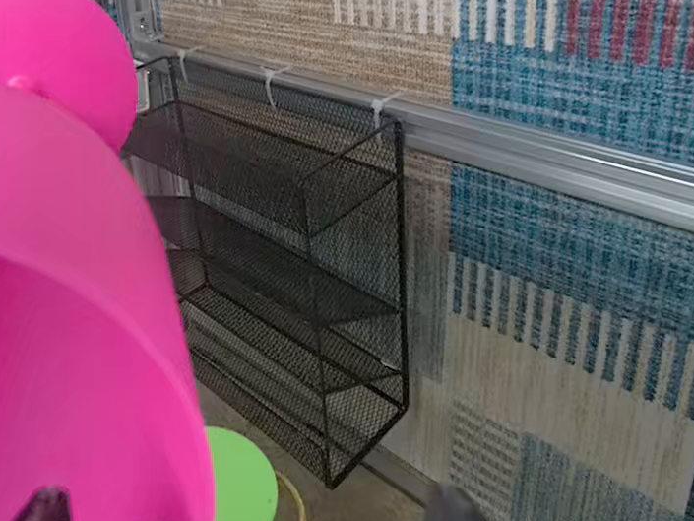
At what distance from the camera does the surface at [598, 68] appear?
48 cm
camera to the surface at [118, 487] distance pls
11 cm
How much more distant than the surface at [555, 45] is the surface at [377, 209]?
15 cm
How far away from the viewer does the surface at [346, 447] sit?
69 cm
